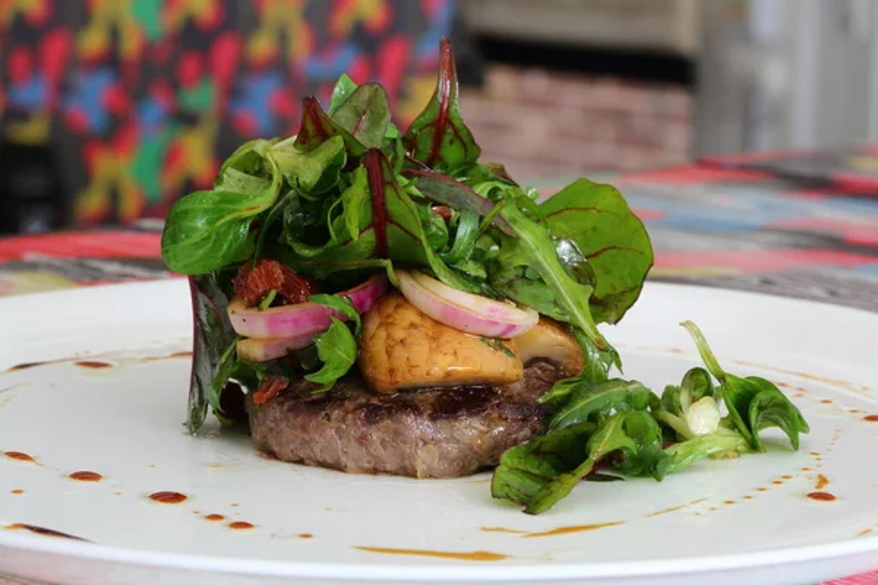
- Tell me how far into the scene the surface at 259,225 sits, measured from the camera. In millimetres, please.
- Close to 680 millimetres.
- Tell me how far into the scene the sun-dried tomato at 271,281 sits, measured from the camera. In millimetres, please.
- Close to 668 millimetres.
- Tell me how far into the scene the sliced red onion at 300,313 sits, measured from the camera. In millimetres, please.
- Close to 668 millimetres.
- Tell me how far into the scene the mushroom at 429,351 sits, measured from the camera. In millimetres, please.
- Close to 653 millimetres.
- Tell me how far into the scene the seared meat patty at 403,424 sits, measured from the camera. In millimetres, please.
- Close to 648 millimetres.
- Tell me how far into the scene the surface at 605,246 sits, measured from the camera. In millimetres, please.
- Close to 711 millimetres.
